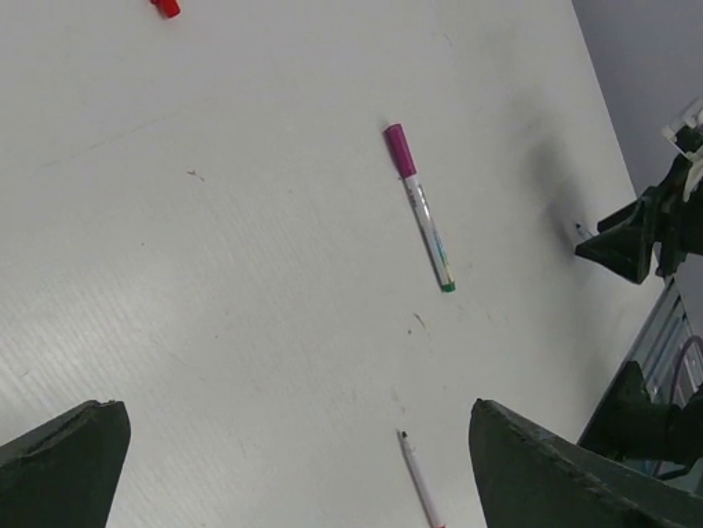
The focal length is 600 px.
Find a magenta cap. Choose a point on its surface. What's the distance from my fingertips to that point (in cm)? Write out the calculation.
Where the fingertips would meet: pixel (292, 411), depth ≈ 14.9 cm
Magenta cap: pixel (394, 134), depth ≈ 46.2 cm
Ahead = object depth - fingertip depth = 46.2 - 14.9 = 31.3 cm
Right of the fingertips ≈ 7.6 cm
Down from the fingertips ≈ -17.5 cm
Straight-line distance = √(ahead² + right² + down²) = √(31.3² + 7.6² + (-17.5)²) = 36.7 cm
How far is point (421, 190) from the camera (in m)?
0.475
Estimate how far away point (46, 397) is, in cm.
28.9
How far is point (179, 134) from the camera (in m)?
0.349
